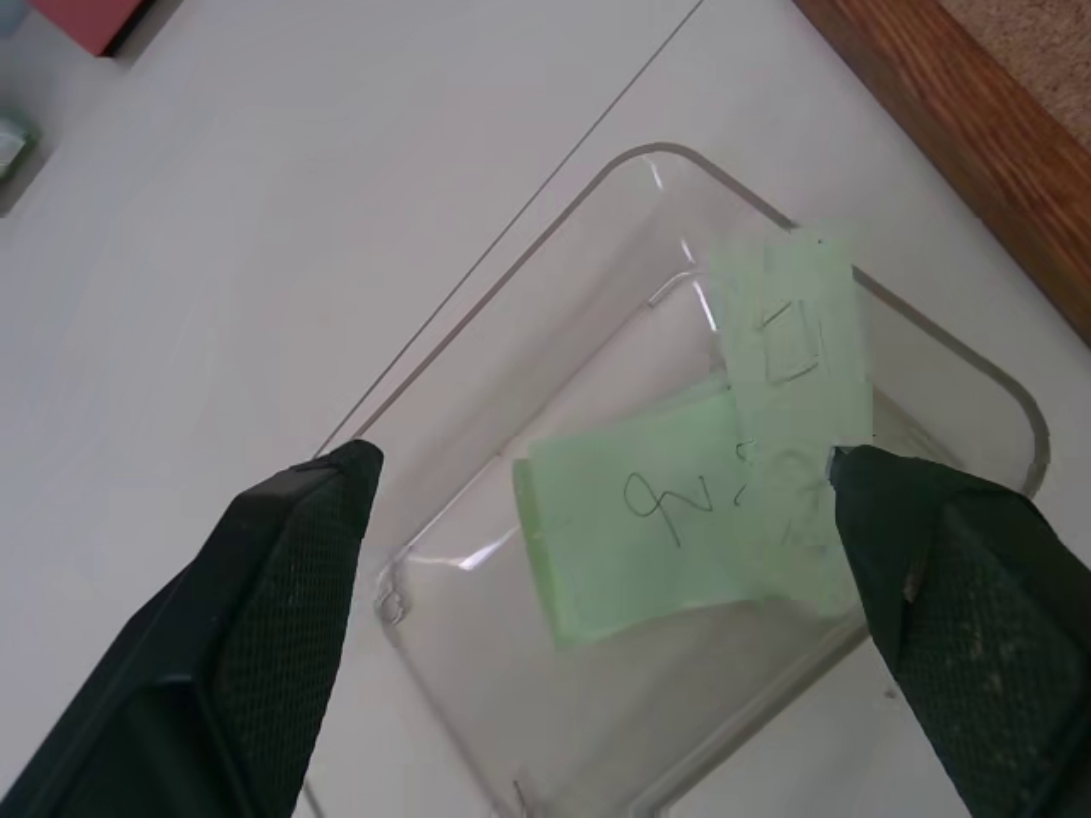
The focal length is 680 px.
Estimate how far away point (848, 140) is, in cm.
17.1
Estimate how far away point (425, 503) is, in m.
0.20
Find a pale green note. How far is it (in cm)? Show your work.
Pixel: (626, 503)
Endpoints: (529, 550), (734, 494)
Apparent size = √((734 - 529)² + (550 - 494)²) = 213 px
Physical size ≈ 5.4 cm
Distance = focal length × physical size / apparent size = 680 × 5.4 / 213 = 17.2 cm
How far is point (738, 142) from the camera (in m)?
0.18
